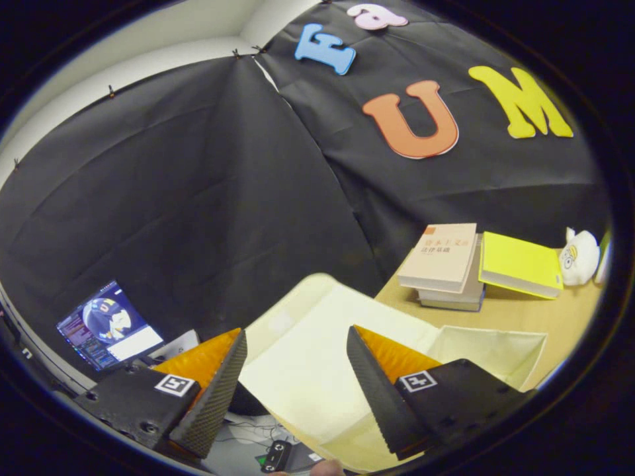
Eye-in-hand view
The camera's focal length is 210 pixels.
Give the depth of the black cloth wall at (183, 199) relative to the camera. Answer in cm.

66.4 centimetres or so.

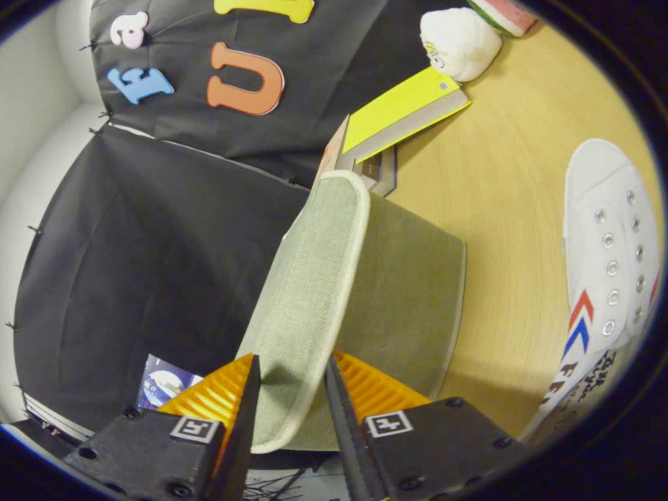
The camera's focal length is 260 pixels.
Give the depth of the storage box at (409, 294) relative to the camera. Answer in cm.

19.3 centimetres or so.

